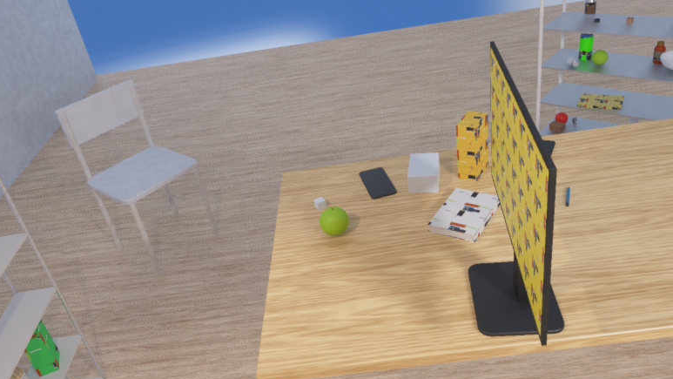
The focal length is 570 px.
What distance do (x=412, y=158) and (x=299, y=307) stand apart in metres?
0.618

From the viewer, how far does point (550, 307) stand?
117.1 cm

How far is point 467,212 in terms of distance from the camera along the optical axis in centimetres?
147.6

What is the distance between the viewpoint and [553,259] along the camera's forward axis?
4.289 feet

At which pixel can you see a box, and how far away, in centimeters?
(472,145), 157.9 centimeters

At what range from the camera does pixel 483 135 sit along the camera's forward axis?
1611mm

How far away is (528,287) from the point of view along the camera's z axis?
997 mm

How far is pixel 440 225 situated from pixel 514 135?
1.580 feet

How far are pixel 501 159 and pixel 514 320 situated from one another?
12.99 inches

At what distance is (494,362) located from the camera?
2.137m

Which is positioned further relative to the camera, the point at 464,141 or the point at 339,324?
the point at 464,141

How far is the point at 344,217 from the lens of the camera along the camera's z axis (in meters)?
1.481

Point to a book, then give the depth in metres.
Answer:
(464, 214), 1.468 metres

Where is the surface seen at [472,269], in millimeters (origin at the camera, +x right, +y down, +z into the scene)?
(312, 184, 1304)

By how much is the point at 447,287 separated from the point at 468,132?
1.594ft

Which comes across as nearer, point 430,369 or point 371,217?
point 371,217

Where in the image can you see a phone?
(377,183)

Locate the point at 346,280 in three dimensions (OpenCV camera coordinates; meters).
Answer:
(0.023, 0.217, 1.352)

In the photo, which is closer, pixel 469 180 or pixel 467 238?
pixel 467 238

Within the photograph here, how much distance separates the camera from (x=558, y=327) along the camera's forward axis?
1.124 meters
